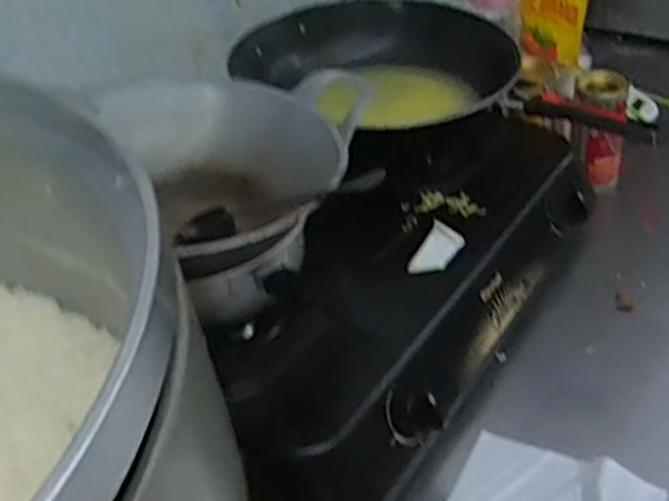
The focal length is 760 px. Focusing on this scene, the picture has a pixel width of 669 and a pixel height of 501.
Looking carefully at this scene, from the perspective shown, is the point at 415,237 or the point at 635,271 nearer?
the point at 415,237

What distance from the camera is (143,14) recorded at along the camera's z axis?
1.03 meters

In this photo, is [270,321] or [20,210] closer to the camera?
[20,210]

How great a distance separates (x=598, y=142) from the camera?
1006 mm

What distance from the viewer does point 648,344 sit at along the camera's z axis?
79.1 cm

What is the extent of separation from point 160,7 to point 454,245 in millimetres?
525

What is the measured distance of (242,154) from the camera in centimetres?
75.2

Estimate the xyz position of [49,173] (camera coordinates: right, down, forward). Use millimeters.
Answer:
(-147, -39, 431)

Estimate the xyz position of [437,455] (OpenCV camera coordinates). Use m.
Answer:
(0.098, 0.195, 0.702)

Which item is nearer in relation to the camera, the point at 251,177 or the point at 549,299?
the point at 251,177

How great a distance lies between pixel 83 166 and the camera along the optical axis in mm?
417

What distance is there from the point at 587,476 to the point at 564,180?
1.226 feet

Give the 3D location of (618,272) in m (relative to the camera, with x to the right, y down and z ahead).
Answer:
(0.341, 0.025, 0.873)

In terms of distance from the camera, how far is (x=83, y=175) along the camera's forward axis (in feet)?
1.37

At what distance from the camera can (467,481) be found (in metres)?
0.66

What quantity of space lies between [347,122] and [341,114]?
15 mm

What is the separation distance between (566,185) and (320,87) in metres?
0.34

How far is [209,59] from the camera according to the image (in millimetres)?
1137

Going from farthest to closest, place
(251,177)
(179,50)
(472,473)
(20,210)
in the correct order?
(179,50), (251,177), (472,473), (20,210)

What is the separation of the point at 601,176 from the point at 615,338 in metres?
0.31

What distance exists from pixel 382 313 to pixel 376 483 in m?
0.16

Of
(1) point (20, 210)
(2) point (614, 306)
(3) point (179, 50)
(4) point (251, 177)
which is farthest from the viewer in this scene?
(3) point (179, 50)

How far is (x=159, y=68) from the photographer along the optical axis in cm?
108.1
